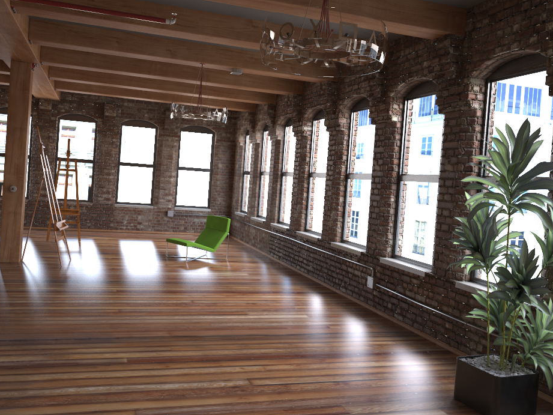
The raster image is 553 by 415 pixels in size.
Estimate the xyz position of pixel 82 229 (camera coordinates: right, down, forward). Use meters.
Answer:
(-4.75, 0.54, 12.96)

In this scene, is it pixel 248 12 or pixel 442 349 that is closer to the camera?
pixel 442 349

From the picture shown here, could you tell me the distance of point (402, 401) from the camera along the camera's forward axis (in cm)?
397

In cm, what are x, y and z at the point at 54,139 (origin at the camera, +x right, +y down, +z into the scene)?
(-535, -165, 1268)

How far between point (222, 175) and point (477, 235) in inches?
416

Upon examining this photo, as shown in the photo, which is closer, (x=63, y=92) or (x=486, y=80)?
(x=486, y=80)

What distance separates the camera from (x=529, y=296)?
3.68m

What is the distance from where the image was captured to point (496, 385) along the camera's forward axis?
3749mm

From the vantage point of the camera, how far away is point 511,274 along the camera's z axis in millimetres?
3746

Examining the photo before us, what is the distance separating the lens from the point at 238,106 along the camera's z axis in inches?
475

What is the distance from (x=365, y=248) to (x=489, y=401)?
12.2ft

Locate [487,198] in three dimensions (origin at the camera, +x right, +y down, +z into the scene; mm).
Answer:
(1530, -67, 3898)

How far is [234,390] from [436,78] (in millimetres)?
3838

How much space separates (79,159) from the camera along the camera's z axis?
13.0 meters

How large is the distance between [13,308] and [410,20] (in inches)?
197

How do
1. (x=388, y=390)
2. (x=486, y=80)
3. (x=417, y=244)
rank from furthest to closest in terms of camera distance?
1. (x=417, y=244)
2. (x=486, y=80)
3. (x=388, y=390)

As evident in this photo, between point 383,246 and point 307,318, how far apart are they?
1.40 metres

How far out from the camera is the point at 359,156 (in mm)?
7772

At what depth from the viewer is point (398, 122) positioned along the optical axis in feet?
21.8

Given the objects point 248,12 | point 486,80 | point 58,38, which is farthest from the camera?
point 58,38

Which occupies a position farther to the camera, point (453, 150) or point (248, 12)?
point (248, 12)

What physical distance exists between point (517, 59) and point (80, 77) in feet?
24.7

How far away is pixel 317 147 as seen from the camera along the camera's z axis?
364 inches
